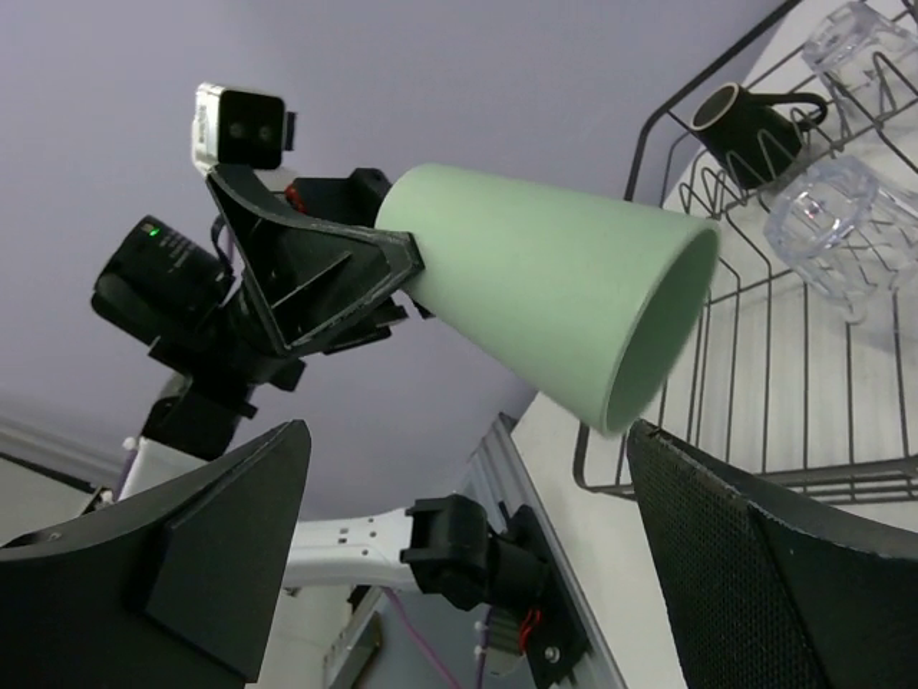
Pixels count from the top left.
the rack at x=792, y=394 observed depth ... 421 millimeters.
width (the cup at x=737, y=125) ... 87 millimeters.
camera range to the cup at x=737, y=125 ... 477 millimeters.
